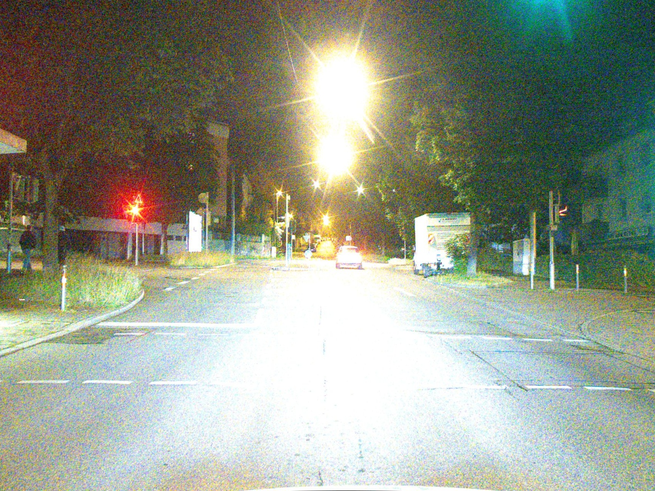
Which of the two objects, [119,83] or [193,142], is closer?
[119,83]

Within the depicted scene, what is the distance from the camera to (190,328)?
1214cm

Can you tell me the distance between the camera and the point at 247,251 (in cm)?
7085

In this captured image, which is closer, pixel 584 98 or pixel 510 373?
pixel 510 373

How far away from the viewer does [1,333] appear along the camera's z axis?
1069 centimetres

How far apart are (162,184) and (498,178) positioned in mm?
31256

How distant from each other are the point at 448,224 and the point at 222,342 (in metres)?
22.5

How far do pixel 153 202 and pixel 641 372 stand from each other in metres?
42.5

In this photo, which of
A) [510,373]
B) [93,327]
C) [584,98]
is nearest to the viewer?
[510,373]

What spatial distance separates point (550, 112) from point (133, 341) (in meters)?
22.0

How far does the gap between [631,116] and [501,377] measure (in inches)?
1672

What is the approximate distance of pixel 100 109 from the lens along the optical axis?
17.9m

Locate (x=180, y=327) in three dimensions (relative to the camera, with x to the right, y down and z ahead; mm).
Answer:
(-2744, 1455, 12449)

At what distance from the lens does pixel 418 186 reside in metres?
42.0

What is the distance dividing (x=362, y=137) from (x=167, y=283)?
78.8 feet

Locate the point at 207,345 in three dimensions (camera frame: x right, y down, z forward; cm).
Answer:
(-184, 145, 1015)

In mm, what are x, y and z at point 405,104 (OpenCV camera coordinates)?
(5060, -8714, 42679)

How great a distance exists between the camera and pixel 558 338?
1135 centimetres

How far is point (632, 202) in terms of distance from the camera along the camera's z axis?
132 ft

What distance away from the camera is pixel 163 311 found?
15072 millimetres

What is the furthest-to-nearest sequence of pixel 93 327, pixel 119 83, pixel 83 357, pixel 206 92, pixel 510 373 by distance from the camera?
1. pixel 206 92
2. pixel 119 83
3. pixel 93 327
4. pixel 83 357
5. pixel 510 373

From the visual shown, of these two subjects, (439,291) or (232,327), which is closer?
(232,327)

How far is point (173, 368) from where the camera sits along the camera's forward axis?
8306 mm
